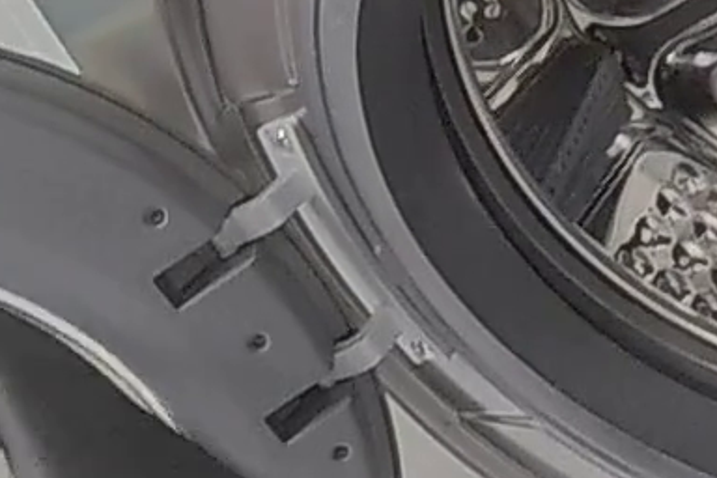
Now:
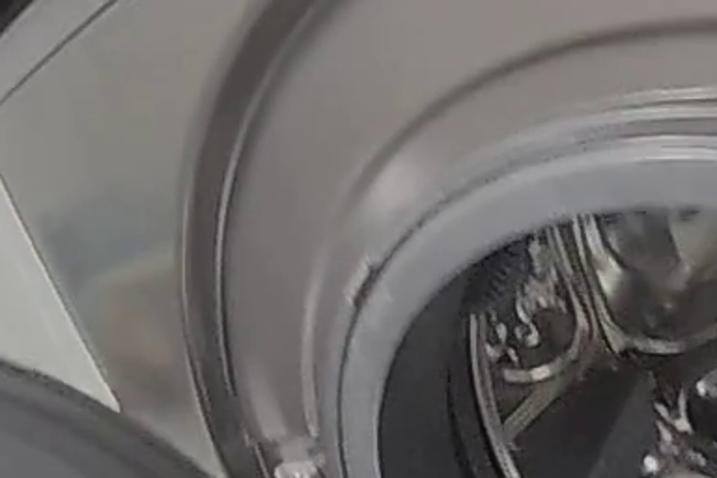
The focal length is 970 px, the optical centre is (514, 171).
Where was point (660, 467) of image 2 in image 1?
[631, 145]
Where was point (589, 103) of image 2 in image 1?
out of view
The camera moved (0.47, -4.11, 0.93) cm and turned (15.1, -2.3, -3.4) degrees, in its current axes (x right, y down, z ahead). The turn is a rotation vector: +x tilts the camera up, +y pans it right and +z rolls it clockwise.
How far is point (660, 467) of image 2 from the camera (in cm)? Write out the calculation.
Match in image 1: (631, 145)
Lens distortion: too large to triangulate
Depth by eye ≈ 63.3 cm
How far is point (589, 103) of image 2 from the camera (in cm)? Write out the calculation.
Match in image 1: out of view, so can't triangulate
Depth by eye ≈ 22.7 cm
